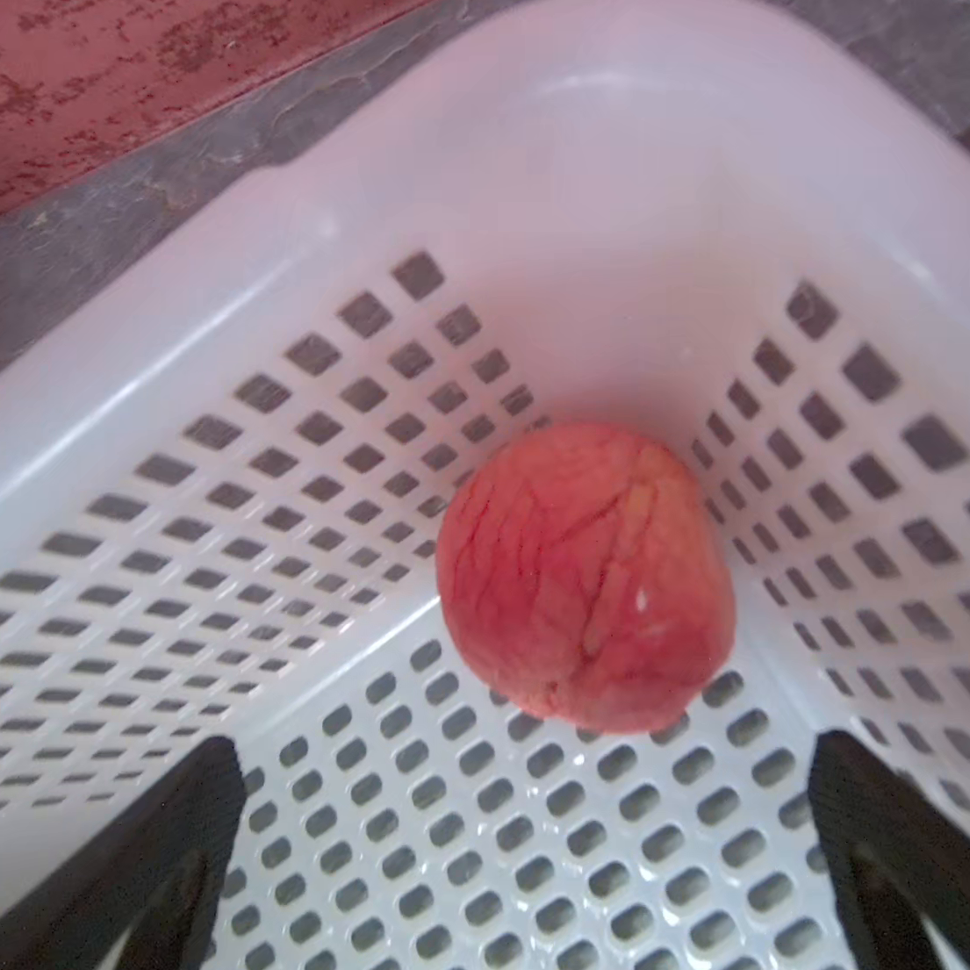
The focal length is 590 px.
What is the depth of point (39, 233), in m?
0.256
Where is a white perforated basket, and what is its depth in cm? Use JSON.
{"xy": [640, 219], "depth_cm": 8.7}
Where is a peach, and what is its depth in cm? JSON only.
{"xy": [581, 567], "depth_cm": 10.2}
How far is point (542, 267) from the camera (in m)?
0.098
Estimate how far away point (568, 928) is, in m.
0.148
